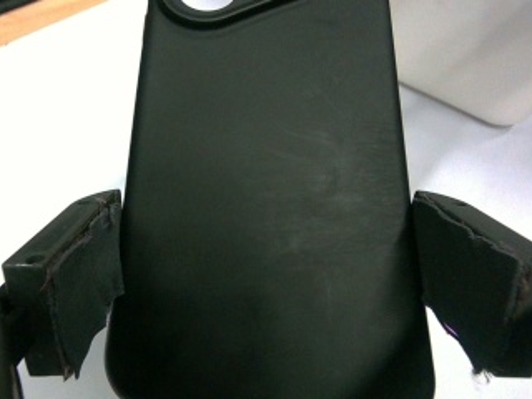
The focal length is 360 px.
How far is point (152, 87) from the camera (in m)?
0.110
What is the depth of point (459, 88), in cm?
25.7
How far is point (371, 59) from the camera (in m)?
0.105
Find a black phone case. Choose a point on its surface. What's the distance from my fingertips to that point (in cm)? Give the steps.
Where the fingertips would meet: at (264, 220), depth ≈ 11.2 cm
Black phone case: at (268, 310), depth ≈ 8.7 cm
Ahead = object depth − fingertip depth = 8.7 − 11.2 = -2.5 cm
Right of the fingertips ≈ -0.1 cm
Down from the fingertips ≈ 2.0 cm
Total distance = √(ahead² + right² + down²) = √((-2.5)² + (-0.1)² + 2.0²) = 3.2 cm
